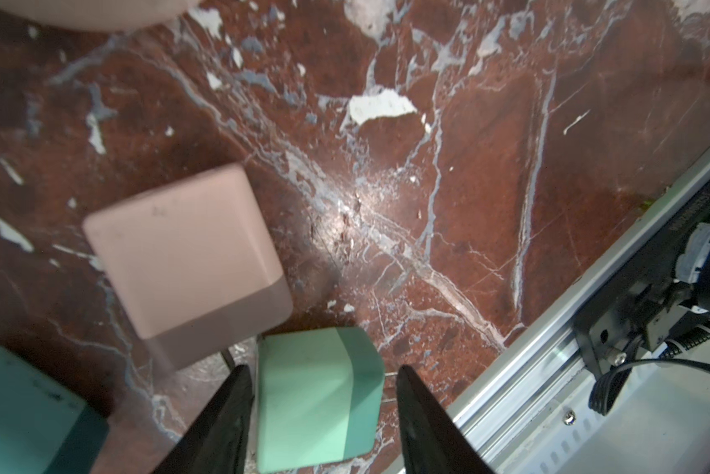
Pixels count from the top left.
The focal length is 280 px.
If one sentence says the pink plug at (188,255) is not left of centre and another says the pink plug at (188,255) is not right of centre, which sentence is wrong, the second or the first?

the first

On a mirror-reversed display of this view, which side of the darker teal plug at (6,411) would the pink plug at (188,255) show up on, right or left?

left

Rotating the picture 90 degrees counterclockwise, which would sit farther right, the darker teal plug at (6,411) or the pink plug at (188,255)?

the darker teal plug

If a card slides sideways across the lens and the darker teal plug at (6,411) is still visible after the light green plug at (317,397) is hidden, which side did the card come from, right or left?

right

